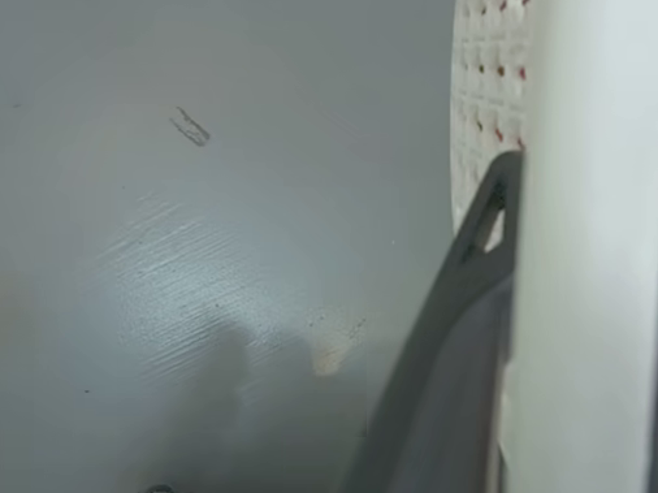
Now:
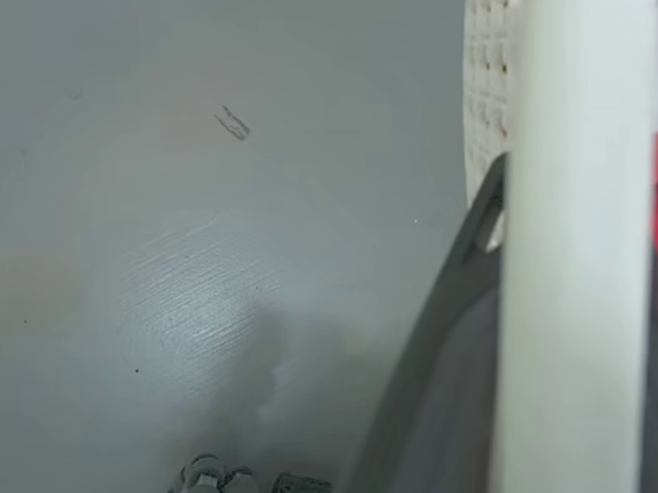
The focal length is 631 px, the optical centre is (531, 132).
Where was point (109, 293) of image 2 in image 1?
[56, 308]
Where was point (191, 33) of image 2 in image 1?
[146, 27]
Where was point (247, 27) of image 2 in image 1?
[209, 23]
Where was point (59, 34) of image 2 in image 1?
out of view
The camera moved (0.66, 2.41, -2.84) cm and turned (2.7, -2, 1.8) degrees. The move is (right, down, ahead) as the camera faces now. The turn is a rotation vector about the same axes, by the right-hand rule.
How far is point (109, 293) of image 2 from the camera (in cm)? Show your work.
Same point in image 1: (56, 308)
Lens distortion: too large to triangulate
Depth ≈ 36.7 cm
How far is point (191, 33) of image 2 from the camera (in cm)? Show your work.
Same point in image 1: (146, 27)
Lens distortion: small
Without the rotation = (146, 27) rotated by (-2.7, 2, -1.8) degrees = (175, 71)
Shift in y = 71 - 33 = 38 px
Pixels from centre = 71 - 132 = -61 px
Depth = (focal length · move down - pixels from centre · move ahead) / shift = (631 · 2.41 - (-61) · (-2.84)) / 38 = (1520.71 - 173.24) / 38 = 1347.47 / 38 = 35.5 cm
